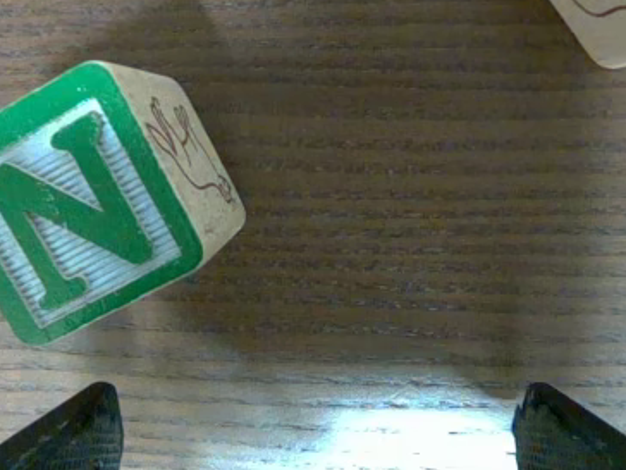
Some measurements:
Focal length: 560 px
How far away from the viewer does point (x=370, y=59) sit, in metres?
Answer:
approximately 0.094 m
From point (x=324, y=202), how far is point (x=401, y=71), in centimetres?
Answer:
approximately 2.6 cm
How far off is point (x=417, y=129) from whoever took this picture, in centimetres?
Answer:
approximately 9.6 cm
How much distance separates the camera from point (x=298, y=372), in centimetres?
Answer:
approximately 10.6 cm
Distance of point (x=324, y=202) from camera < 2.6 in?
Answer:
no
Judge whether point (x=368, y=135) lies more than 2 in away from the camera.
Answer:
yes
